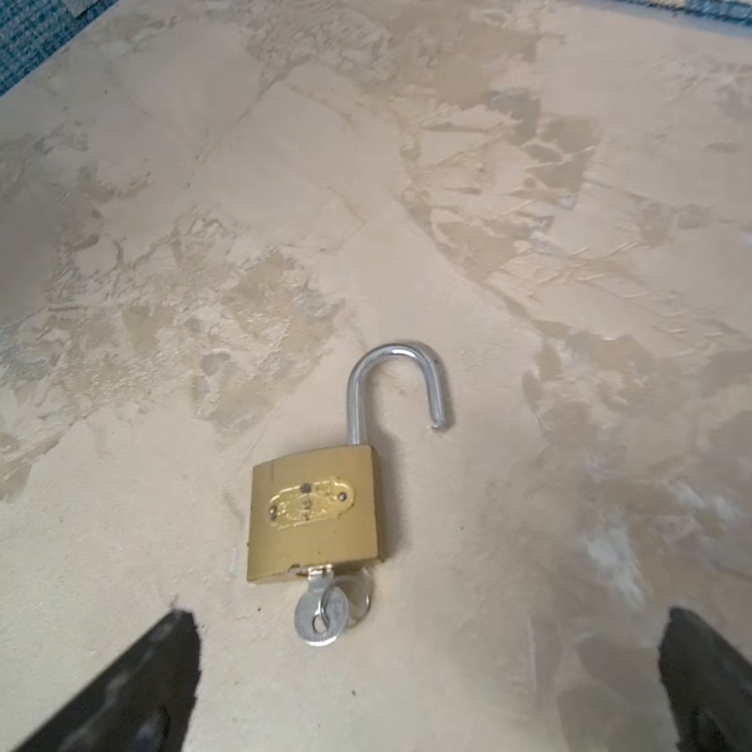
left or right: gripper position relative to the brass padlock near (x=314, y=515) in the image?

Right.

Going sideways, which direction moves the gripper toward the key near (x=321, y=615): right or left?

Left.

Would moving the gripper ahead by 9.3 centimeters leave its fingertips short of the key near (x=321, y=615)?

No.

